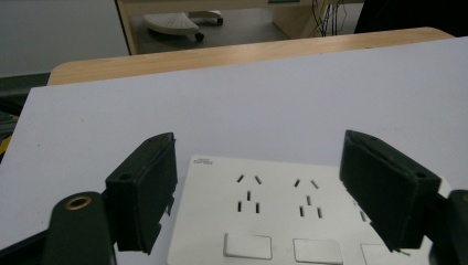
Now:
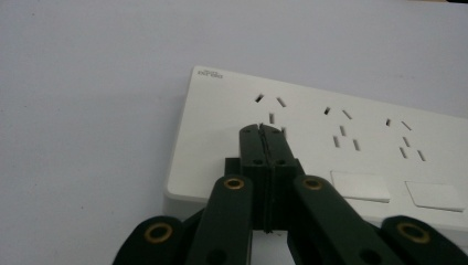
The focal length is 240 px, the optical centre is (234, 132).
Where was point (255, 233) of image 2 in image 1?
out of view
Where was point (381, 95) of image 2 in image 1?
hidden
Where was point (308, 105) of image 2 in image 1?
[281, 179]
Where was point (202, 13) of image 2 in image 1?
[205, 96]
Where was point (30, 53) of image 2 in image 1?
[80, 152]
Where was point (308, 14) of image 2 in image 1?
[297, 80]
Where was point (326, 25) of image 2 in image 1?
[313, 88]
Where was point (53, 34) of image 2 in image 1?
[95, 134]
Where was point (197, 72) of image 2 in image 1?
[193, 161]
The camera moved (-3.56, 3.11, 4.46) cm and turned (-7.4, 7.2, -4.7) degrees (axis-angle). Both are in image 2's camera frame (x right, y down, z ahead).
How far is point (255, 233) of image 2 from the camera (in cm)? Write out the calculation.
Same point in image 1: out of view, so can't triangulate
Depth ~ 10.4 cm
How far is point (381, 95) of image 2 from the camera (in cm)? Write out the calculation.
Same point in image 1: hidden, so can't triangulate
Depth ~ 21.7 cm
